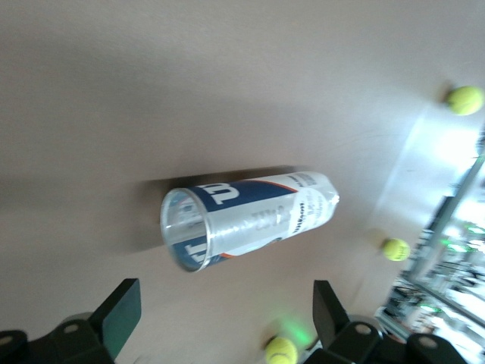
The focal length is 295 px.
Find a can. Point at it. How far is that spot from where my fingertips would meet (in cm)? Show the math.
Where the fingertips would meet: at (226, 296), depth ≈ 16.4 cm
Can: at (246, 220), depth ≈ 26.8 cm
Ahead = object depth - fingertip depth = 26.8 - 16.4 = 10.4 cm
Right of the fingertips ≈ 1.2 cm
Down from the fingertips ≈ -3.0 cm
Total distance = sqrt(ahead^2 + right^2 + down^2) = sqrt(10.4^2 + 1.2^2 + (-3.0)^2) = 10.9 cm
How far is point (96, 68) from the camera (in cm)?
19.6
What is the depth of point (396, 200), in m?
0.81
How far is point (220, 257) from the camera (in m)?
0.26
